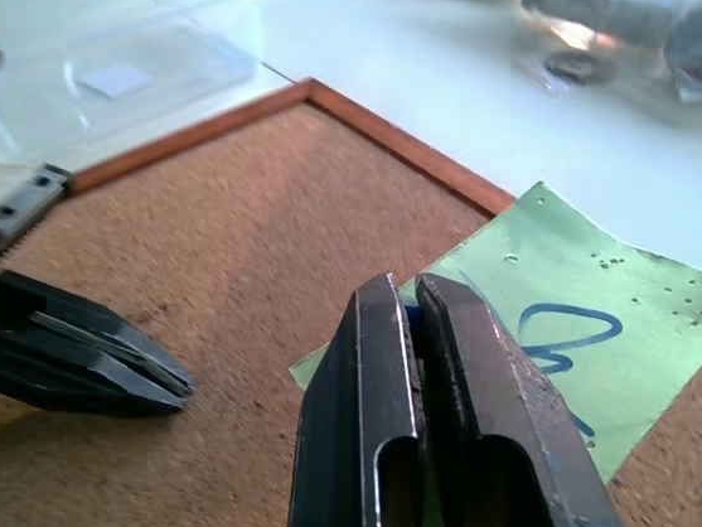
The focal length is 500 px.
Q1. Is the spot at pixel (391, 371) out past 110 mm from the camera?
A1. no

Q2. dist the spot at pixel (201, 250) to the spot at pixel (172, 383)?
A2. 7.4 cm

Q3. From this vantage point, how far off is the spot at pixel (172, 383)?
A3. 17.0 cm

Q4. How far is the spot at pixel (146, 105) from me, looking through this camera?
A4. 32.8 cm

